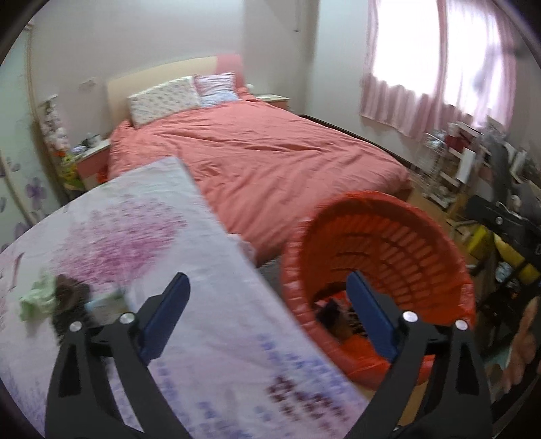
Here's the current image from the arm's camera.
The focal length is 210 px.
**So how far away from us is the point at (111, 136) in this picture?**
The camera sees the point at (111, 136) at a depth of 51.5 inches.

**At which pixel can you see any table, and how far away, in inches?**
(203, 338), 5.6 inches

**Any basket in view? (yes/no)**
yes

